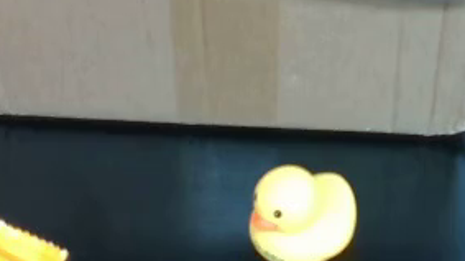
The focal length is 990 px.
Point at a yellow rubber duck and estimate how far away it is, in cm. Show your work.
Position in the image: (303, 219)
Opposite edges: (252, 218), (355, 218)
Span in the image = 355 - 252 = 103 px
True span ≈ 4.8 cm
Depth = focal length × true span / span in the image = 990 × 4.8 / 103 = 46.1 cm
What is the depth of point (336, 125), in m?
0.51
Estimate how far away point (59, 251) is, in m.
0.35
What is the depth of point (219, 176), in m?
0.49
